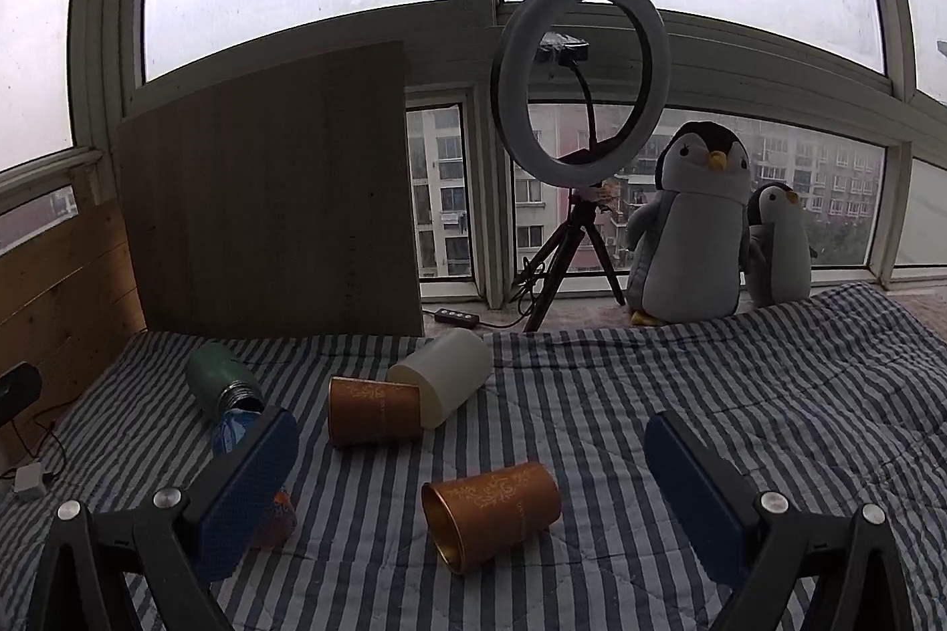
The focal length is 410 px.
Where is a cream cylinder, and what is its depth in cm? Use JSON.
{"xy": [451, 367], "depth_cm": 39.7}
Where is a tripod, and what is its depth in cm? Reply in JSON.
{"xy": [566, 237], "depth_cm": 53.0}
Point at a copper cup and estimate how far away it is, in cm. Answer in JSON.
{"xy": [484, 515], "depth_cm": 23.9}
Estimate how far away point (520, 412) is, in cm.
41.1
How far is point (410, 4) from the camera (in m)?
0.470
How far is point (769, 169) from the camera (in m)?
0.563
